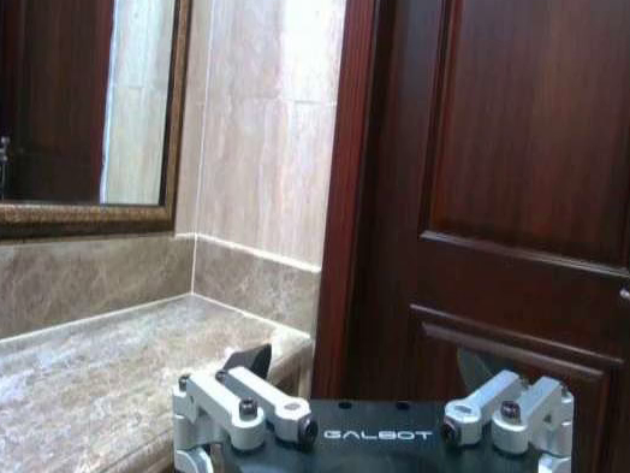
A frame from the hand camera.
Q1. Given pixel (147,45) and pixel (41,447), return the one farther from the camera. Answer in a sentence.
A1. Of pixel (147,45) and pixel (41,447), the one sitting further away is pixel (147,45).

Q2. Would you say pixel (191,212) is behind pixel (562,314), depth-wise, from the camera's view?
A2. yes

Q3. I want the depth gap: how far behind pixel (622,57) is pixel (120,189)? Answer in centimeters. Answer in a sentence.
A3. The distance from the camera to pixel (120,189) exceeds that to pixel (622,57) by 41.6 centimetres.

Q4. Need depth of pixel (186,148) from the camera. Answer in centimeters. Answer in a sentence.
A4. The camera is separated from pixel (186,148) by 102.7 centimetres.

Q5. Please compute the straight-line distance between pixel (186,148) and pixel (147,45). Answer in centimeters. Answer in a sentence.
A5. The estimated distance from pixel (147,45) to pixel (186,148) is 29.5 centimetres.

